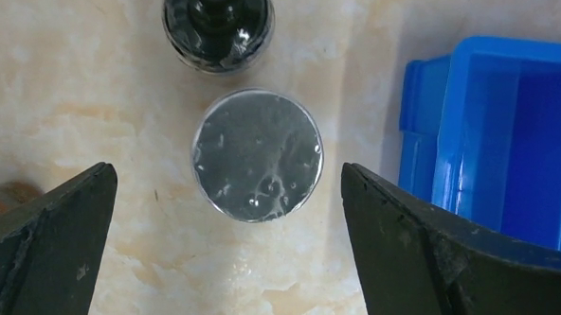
| Euclidean distance to the dark bottle @ column 218, row 6 from fingertips | 7.6 centimetres |
| the blue tray @ column 492, row 98 observed depth | 31.0 centimetres |
| lateral gap to the silver cap @ column 257, row 146 | 1.3 centimetres to the right |
| lateral correction for the blue tray @ column 492, row 98 | right |
